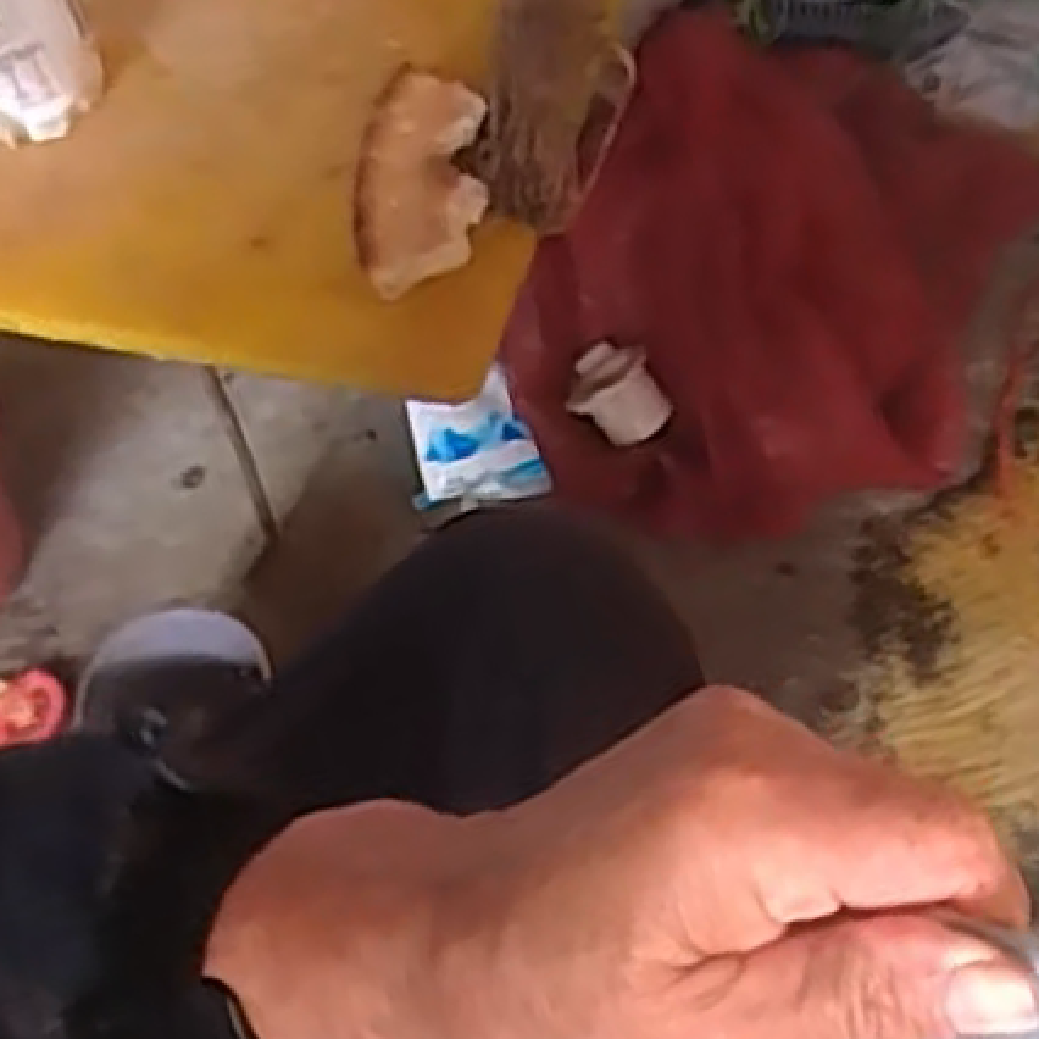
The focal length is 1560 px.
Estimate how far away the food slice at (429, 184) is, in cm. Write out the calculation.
Edges: (408, 69), (408, 291)
Physical size ≈ 10.6 cm
Size in pixels = 291 - 69 = 222 px
Distance = focal length × physical size / size in pixels = 1560 × 10.6 / 222 = 74.5 cm
